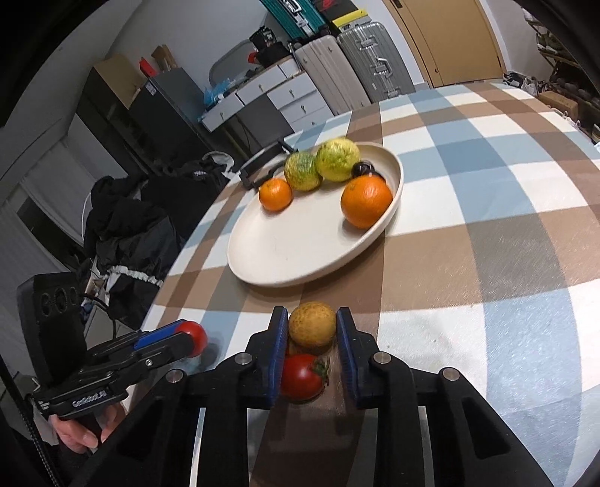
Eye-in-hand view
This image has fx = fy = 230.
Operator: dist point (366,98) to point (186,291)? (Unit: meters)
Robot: 1.655 m
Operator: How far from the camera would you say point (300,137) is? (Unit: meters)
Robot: 0.468 m
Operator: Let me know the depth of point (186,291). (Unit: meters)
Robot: 0.298 m
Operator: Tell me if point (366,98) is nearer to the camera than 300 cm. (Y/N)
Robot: Y
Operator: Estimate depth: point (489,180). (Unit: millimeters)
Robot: 145 mm
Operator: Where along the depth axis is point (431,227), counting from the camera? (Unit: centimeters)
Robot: 15.4 cm
